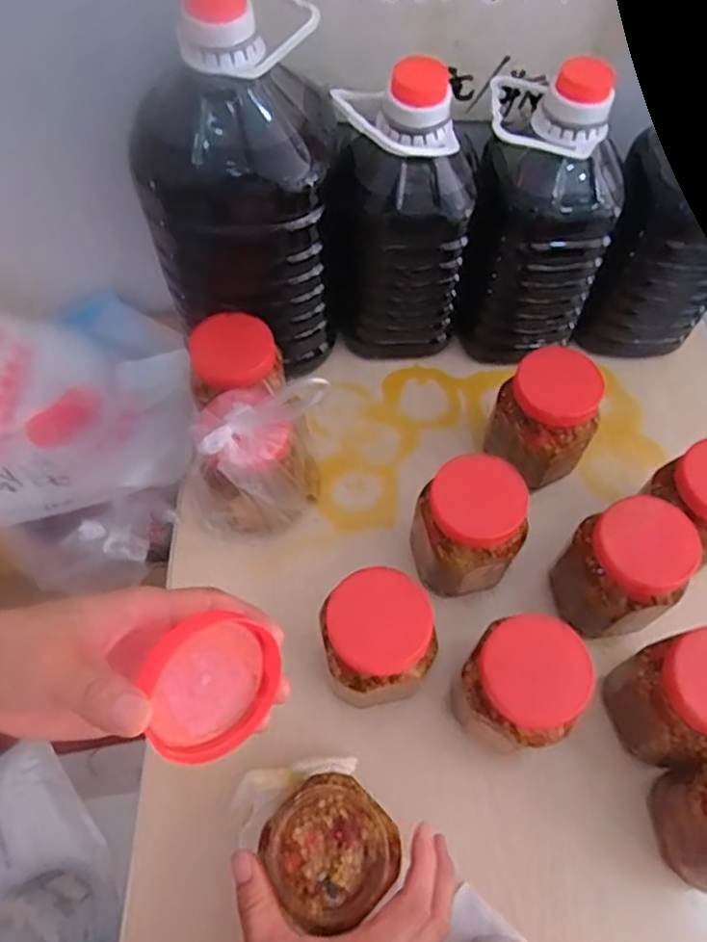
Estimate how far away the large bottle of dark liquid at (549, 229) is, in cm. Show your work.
Endpoints: (566, 60), (518, 361)
Actual size ≈ 27.2 cm
Size in pixels = √((566 - 518)² + (361 - 60)²) = 305 px
Focal length ≈ 680 px
Depth = focal length · actual size / size in pixels = 680 · 27.2 / 305 = 60.6 cm
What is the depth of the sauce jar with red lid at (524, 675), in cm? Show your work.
Endpoints: (451, 688), (595, 688)
Actual size ≈ 10.2 cm
Size in pixels = 595 - 451 = 144 px
Depth = focal length · actual size / size in pixels = 680 · 10.2 / 144 = 48.2 cm
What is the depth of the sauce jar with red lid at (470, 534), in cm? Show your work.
Endpoints: (468, 454), (468, 595)
Actual size ≈ 11.1 cm
Size in pixels = 595 - 454 = 141 px
Depth = focal length · actual size / size in pixels = 680 · 11.1 / 141 = 53.5 cm
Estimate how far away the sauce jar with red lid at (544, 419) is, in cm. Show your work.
Endpoints: (592, 359), (510, 464)
Actual size ≈ 11.5 cm
Size in pixels = √((592 - 510)² + (464 - 359)²) = 133 px
Depth = focal length · actual size / size in pixels = 680 · 11.5 / 133 = 58.8 cm
